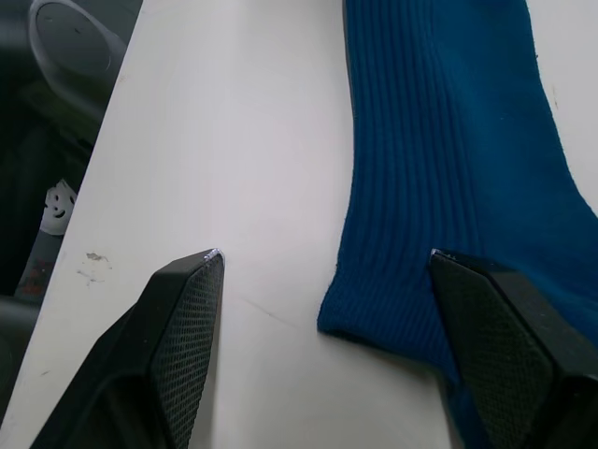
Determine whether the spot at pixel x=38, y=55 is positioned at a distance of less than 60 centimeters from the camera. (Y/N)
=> Y.
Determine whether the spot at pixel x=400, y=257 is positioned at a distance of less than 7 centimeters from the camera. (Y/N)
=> N.
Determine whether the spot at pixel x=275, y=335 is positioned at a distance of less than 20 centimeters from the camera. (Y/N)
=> Y.
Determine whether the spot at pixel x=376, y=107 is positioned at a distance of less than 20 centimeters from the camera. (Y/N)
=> Y.
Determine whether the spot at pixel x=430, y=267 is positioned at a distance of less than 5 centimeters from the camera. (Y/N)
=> N.
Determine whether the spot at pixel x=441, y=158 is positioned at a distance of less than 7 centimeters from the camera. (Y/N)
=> N.
